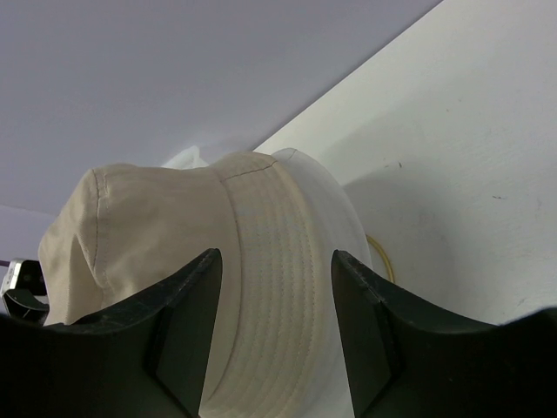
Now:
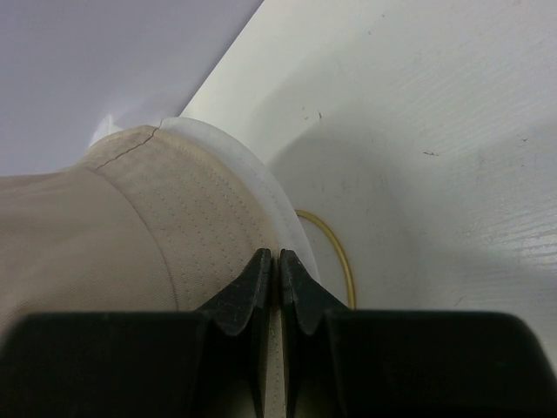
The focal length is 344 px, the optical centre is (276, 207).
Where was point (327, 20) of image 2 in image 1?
[409, 96]
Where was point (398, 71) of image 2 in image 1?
[471, 139]
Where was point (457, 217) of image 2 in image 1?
[519, 242]
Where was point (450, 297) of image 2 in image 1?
[513, 300]
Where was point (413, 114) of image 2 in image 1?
[484, 169]
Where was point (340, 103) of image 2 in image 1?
[419, 156]
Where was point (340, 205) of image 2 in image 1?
[415, 233]
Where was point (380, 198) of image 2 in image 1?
[453, 228]
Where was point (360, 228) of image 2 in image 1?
[433, 250]
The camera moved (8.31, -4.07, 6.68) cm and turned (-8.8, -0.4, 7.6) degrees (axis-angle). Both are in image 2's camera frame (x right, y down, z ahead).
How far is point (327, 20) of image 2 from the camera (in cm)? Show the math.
In image 1: (409, 96)
Lens distortion: small
With the camera's turn undone = (409, 96) rotated by (8.8, 0.4, -7.6) degrees = (400, 15)
Disparity in x = 400 − 327 = 73 px
Pixels from centre = 400 − 276 = 124 px
Depth = (focal length × move right − pixels from centre × move ahead) / disparity = (344 × 8.31 − 124 × 6.68) / 73 = (2858.64 − 828.32) / 73 = 2030.32 / 73 = 27.8 cm
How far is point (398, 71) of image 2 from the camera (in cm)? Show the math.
In image 1: (471, 139)
Lens distortion: small
With the camera's turn undone = (471, 139) rotated by (8.8, 0.4, -7.6) degrees = (469, 54)
Disparity in x = 469 − 398 = 71 px
Pixels from centre = 469 − 276 = 193 px
Depth = (focal length × move right − pixels from centre × move ahead) / disparity = (344 × 8.31 − 193 × 6.68) / 71 = (2858.64 − 1289.24) / 71 = 1569.4 / 71 = 22.1 cm
